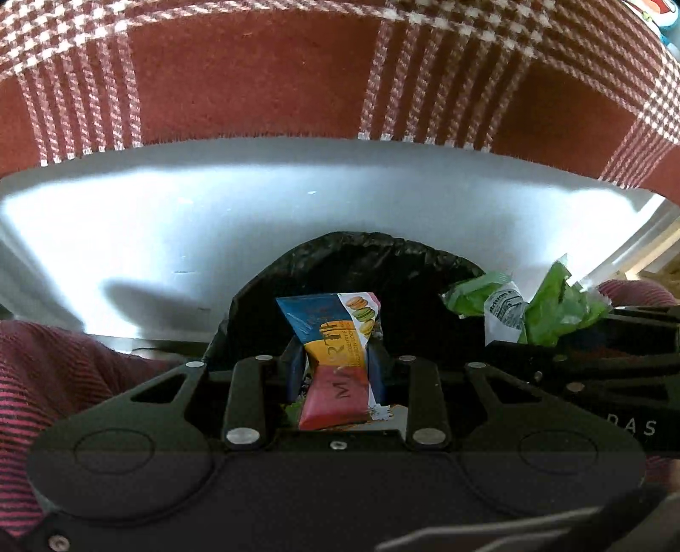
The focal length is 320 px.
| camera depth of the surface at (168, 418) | 0.060m. |
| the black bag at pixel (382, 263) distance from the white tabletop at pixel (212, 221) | 0.167m. |
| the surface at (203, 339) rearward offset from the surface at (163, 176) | 0.272m. |
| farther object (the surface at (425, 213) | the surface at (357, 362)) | The surface at (425, 213). |
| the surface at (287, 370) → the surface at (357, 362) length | 0.044m. |
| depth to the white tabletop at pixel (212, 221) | 0.287m. |
